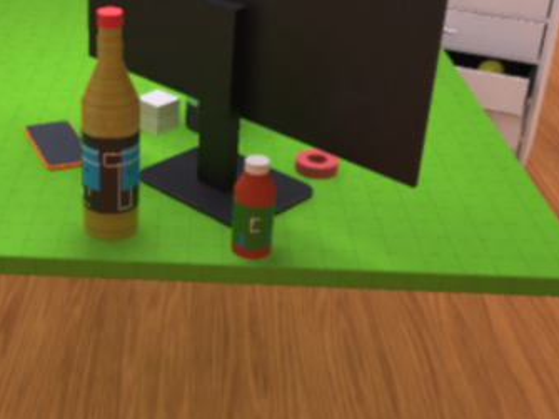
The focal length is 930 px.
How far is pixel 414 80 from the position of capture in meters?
1.100

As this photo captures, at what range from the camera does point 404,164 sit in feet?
3.770

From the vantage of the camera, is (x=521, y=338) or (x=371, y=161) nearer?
(x=371, y=161)

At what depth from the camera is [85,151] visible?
1.164 metres

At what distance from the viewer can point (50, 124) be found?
1499 millimetres

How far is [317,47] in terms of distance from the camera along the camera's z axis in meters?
1.172

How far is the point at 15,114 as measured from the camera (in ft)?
5.064

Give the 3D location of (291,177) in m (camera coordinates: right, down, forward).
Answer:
(0.017, -0.047, 1.394)

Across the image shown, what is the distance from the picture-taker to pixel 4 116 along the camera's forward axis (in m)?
1.534

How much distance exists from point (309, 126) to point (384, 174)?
12.1 cm

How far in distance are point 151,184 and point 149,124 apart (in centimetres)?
19.5

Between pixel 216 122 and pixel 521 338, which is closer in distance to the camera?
pixel 216 122

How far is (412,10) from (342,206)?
360 mm

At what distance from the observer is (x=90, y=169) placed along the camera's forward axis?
1.170m

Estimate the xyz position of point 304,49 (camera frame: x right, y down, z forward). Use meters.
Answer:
(0.032, -0.202, 1.187)

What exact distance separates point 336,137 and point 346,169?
0.837 feet
